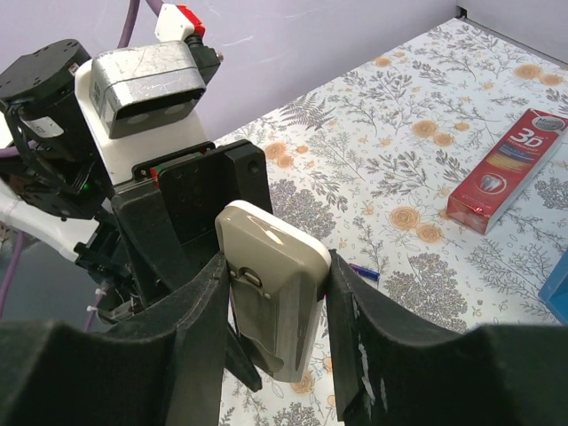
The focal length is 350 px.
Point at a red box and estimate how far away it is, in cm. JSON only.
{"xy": [503, 173], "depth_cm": 43.8}
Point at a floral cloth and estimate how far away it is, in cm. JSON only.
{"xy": [369, 153], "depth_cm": 57.9}
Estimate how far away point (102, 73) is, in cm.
13.4
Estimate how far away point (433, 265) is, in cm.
43.6
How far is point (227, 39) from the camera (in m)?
0.64
